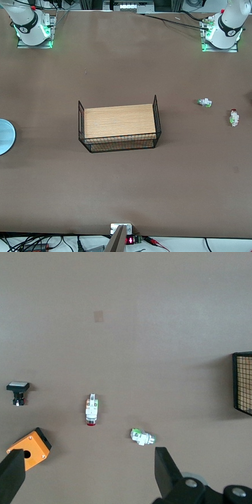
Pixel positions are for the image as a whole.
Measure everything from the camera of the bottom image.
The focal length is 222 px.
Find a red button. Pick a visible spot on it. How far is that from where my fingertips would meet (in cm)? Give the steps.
Where the fingertips would meet: at (91, 453), depth: about 16.4 cm
Red button: at (91, 411), depth: about 57.6 cm
Ahead = object depth - fingertip depth = 57.6 - 16.4 = 41.2 cm
Right of the fingertips: about -2.5 cm
Down from the fingertips: about 4.8 cm
Straight-line distance = sqrt(ahead^2 + right^2 + down^2) = sqrt(41.2^2 + (-2.5)^2 + 4.8^2) = 41.6 cm
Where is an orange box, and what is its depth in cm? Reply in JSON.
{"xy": [28, 449], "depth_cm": 55.1}
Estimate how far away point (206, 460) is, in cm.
63.3
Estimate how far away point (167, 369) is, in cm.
60.5
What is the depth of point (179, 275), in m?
0.580
